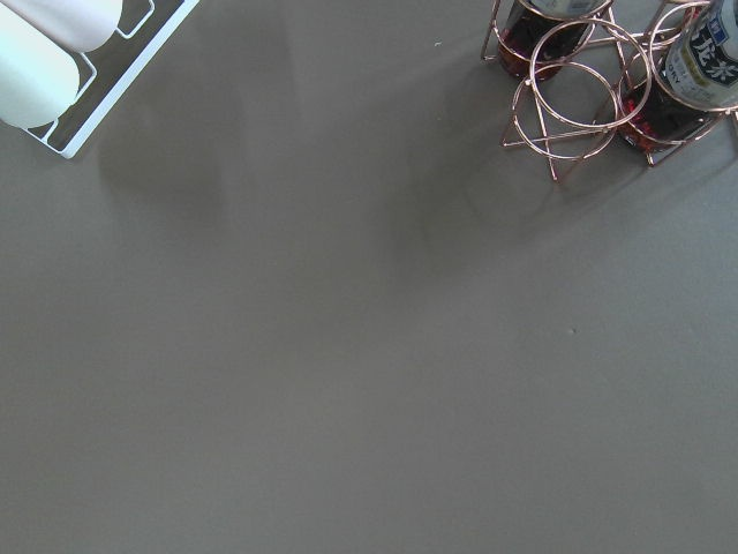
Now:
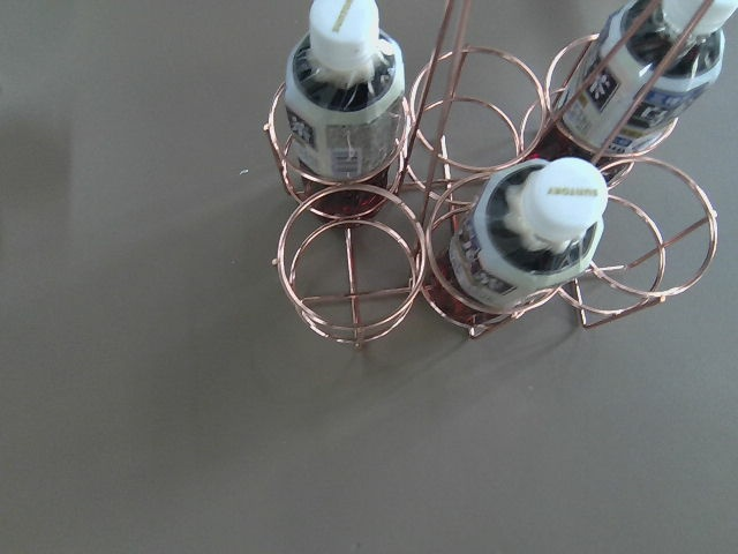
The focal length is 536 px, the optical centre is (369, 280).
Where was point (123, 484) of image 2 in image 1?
[377, 297]
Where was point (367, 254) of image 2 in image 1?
[553, 104]
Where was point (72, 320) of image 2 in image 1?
[313, 174]
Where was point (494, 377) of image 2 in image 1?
[672, 198]
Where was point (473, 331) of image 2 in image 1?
[652, 160]
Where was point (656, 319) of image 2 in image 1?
out of view
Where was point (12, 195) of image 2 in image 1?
[245, 77]
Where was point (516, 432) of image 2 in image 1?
[695, 240]
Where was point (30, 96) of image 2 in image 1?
out of view
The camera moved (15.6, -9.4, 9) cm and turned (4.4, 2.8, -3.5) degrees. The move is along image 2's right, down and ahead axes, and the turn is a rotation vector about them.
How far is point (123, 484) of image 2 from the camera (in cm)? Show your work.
In image 1: (377, 297)
Lens distortion: small
Without the rotation = (377, 297) rotated by (-4.4, -2.8, 3.5) degrees = (348, 338)
Disparity in x = 348 - 123 = 225 px
Pixels from centre = 348 - 369 = -21 px
Depth = (focal length · move right - pixels from centre · move ahead) / disparity = (536 · 15.6 - (-21) · 9) / 225 = (8361.6 - (-189)) / 225 = 8550.6 / 225 = 38.0 cm
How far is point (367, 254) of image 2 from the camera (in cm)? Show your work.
In image 1: (553, 104)
Lens distortion: small
Without the rotation = (553, 104) rotated by (-4.4, -2.8, 3.5) degrees = (529, 161)
Disparity in x = 529 - 367 = 162 px
Pixels from centre = 529 - 369 = 160 px
Depth = (focal length · move right - pixels from centre · move ahead) / disparity = (536 · 15.6 - 160 · 9) / 162 = (8361.6 - 1440) / 162 = 6921.6 / 162 = 42.7 cm
